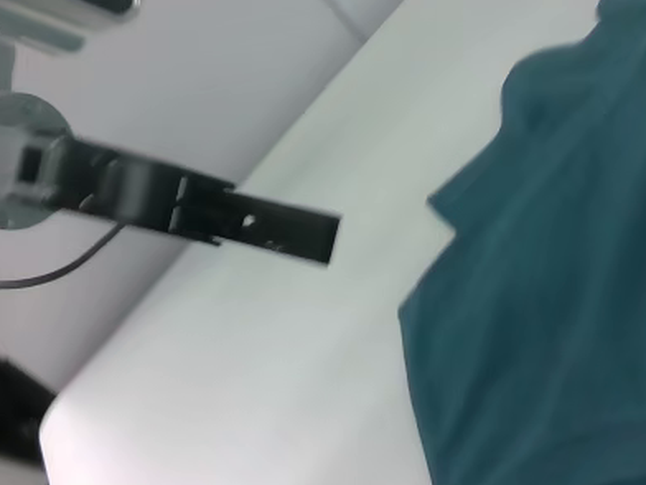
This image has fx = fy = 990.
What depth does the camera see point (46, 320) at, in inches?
34.7 in

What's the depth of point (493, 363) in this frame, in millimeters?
455 mm

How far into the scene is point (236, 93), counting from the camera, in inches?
33.8 in

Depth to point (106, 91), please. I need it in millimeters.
829 mm

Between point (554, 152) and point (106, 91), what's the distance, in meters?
0.442 m

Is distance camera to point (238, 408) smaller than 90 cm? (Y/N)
Y

